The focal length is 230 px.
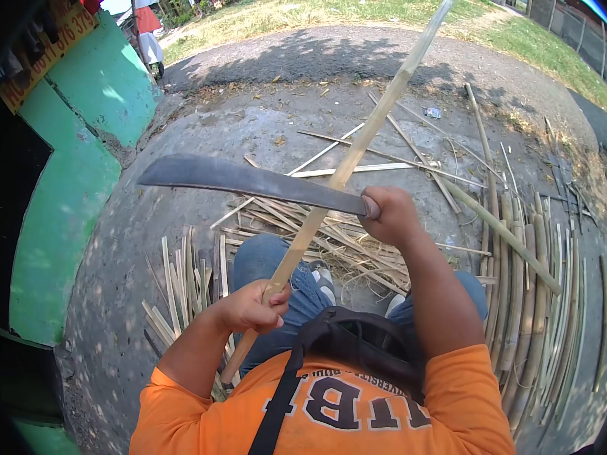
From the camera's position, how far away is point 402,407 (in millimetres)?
213

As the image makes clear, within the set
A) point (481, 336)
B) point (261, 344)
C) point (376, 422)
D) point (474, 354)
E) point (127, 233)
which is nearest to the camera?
point (376, 422)

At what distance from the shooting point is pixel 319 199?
27.9 cm

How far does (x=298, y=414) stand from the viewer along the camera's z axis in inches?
7.98

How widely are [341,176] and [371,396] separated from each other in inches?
12.75

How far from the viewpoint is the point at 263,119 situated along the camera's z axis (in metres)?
1.288

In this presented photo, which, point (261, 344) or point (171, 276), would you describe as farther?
point (171, 276)

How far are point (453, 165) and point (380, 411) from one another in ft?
3.613

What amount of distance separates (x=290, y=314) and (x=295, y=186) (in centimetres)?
29.6

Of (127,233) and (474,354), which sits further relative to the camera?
(127,233)

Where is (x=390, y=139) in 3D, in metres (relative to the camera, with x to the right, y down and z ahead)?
(0.434, -0.450, 1.069)

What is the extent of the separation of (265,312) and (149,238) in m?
1.036

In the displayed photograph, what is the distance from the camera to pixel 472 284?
34.3 cm

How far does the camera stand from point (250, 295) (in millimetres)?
314

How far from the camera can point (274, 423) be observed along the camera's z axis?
0.180 m

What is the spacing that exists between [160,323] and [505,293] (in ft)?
4.564

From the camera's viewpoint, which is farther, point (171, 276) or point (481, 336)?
point (171, 276)

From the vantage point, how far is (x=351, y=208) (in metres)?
0.314

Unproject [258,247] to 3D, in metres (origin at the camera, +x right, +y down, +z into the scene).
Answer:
(-0.096, 0.042, 0.488)

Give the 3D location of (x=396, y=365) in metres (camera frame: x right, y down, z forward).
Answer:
(0.137, 0.209, 0.288)

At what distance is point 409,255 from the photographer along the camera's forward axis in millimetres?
342

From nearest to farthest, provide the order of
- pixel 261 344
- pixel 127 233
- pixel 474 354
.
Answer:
pixel 474 354 < pixel 261 344 < pixel 127 233

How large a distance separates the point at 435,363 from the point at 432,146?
3.499ft
